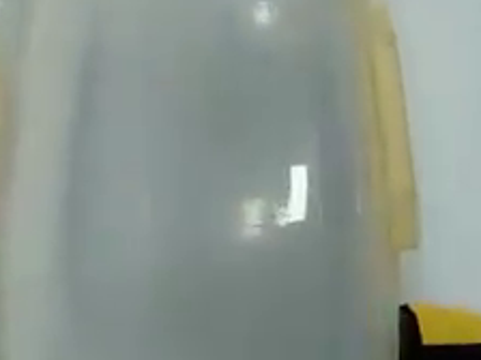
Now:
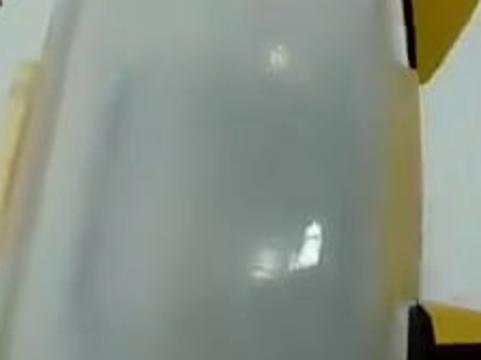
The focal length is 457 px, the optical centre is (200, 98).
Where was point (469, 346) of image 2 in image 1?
on the gripper
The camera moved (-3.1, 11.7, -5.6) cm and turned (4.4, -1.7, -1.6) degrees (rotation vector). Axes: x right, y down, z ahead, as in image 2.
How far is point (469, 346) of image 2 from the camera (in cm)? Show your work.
Same point in image 1: it moves with the camera, so can't triangulate
Depth by eye ~ 7.2 cm
